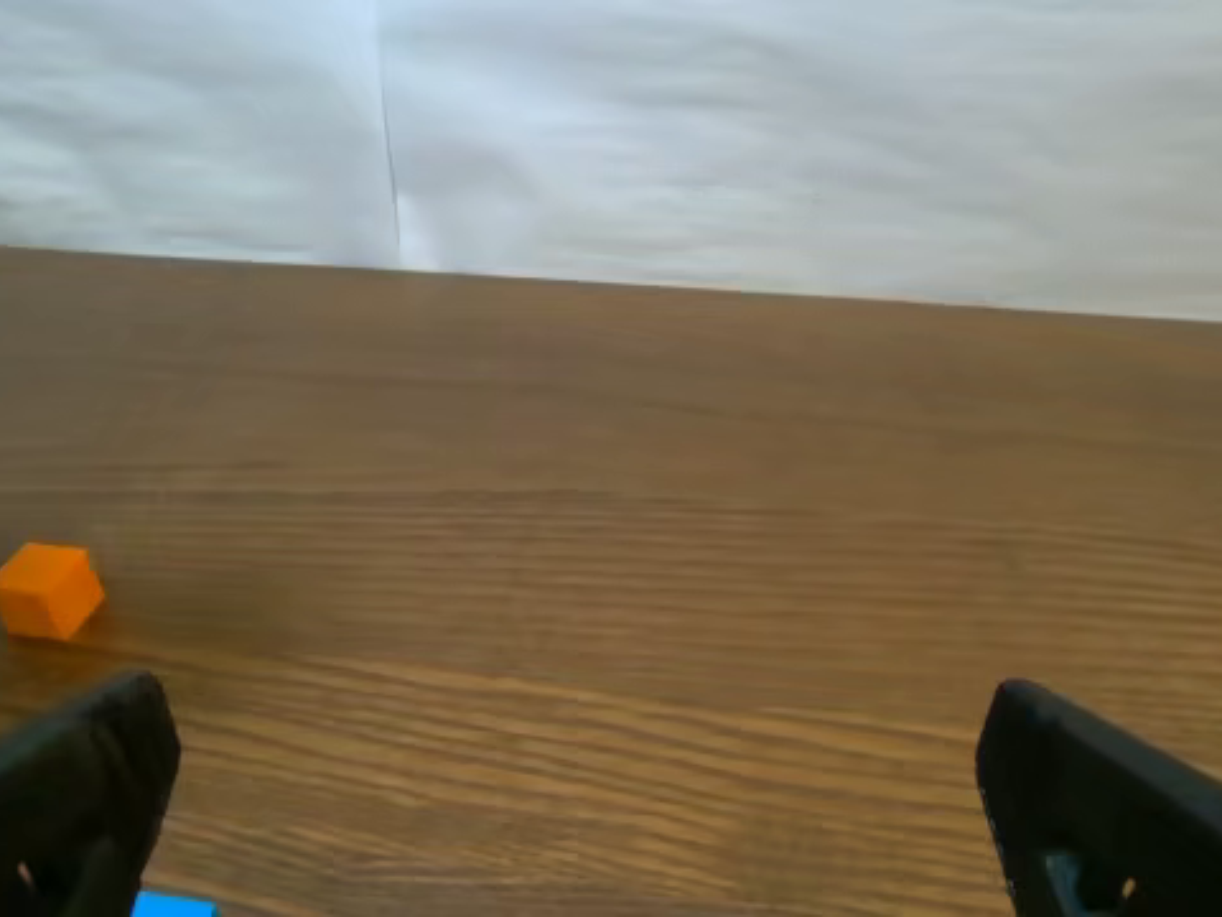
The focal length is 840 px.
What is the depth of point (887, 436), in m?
0.456
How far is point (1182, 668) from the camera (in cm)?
32.1
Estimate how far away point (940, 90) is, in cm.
52.1
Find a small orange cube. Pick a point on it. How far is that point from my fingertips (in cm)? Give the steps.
Where the fingertips would meet: pixel (576, 723), depth: about 9.9 cm
Small orange cube: pixel (44, 592), depth: about 31.7 cm
Ahead = object depth - fingertip depth = 31.7 - 9.9 = 21.8 cm
Right of the fingertips: about -20.3 cm
Down from the fingertips: about 1.7 cm
Total distance = sqrt(ahead^2 + right^2 + down^2) = sqrt(21.8^2 + (-20.3)^2 + 1.7^2) = 29.8 cm
